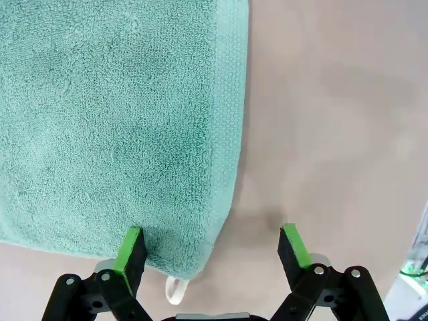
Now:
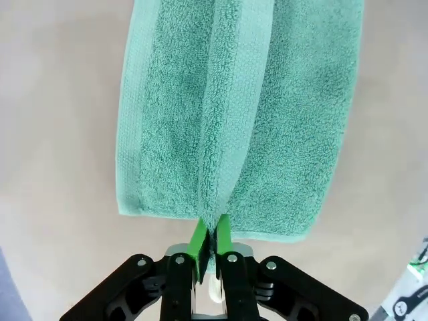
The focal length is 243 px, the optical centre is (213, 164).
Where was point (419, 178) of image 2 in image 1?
[361, 166]
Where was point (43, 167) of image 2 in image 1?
out of view
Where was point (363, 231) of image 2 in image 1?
[252, 266]
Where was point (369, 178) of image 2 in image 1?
[221, 181]
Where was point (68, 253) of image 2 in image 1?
out of view
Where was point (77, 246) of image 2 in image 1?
out of view
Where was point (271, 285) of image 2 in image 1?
on the gripper
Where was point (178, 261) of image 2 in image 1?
on the gripper
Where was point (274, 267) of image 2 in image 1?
on the gripper
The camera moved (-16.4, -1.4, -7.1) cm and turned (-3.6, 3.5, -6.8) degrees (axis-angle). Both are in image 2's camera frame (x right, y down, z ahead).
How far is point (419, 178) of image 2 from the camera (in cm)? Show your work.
In image 1: (361, 166)
Lens distortion: too large to triangulate
Depth ~ 22.2 cm
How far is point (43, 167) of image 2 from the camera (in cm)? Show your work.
In image 1: out of view, so can't triangulate
Depth ~ 17.6 cm
